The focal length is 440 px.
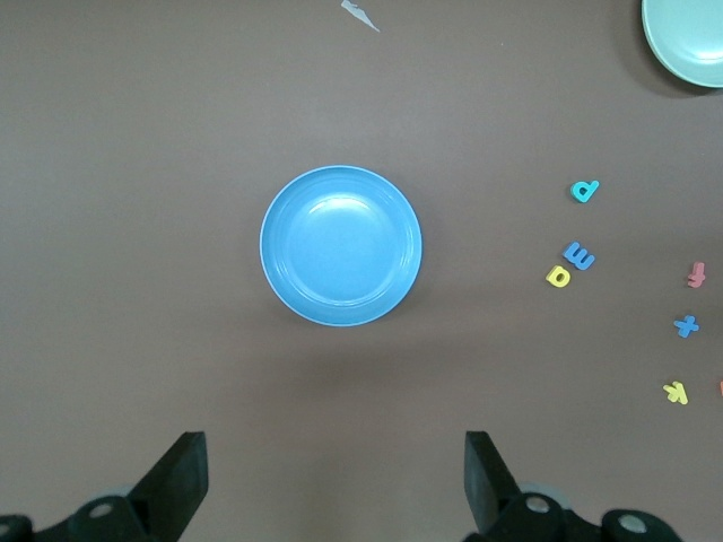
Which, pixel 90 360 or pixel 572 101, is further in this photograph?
pixel 90 360

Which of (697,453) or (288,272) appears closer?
(288,272)

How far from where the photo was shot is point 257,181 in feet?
1.79

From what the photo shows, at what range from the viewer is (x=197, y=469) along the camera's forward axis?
14.2 centimetres

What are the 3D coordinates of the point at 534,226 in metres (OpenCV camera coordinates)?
(0.217, -0.063, 0.558)

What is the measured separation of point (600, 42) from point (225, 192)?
493mm

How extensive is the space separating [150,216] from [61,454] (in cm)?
36.1

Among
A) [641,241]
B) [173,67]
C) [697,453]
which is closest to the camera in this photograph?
[173,67]

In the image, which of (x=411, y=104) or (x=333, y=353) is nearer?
(x=411, y=104)

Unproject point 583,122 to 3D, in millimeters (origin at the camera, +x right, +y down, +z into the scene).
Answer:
(270, -190, 537)

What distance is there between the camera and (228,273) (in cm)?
56.4

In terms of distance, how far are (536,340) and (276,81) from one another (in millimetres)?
468

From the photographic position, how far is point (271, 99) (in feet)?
1.74

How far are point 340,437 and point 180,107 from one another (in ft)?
1.56

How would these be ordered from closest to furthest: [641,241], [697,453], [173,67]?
[173,67] → [641,241] → [697,453]

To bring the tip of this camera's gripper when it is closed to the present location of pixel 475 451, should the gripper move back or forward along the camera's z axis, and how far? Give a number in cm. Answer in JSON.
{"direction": "back", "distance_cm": 3.0}

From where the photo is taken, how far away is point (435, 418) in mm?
599

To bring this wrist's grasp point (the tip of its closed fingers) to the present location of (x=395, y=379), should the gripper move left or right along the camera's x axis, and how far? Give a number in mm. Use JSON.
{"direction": "right", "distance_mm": 52}

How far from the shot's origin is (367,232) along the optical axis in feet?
1.80

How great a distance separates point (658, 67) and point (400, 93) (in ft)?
1.03

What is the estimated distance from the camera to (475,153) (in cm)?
54.3

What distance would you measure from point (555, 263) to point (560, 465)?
0.29 meters

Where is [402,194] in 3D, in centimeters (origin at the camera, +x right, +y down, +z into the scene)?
(4.5, -9.7, 52.2)

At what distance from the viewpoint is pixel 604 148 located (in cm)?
54.3

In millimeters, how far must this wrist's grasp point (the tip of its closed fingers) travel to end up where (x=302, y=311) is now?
392

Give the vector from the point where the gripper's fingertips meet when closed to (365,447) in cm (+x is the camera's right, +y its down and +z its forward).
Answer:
(1.1, 17.6, 44.1)

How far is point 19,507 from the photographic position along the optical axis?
61.5cm
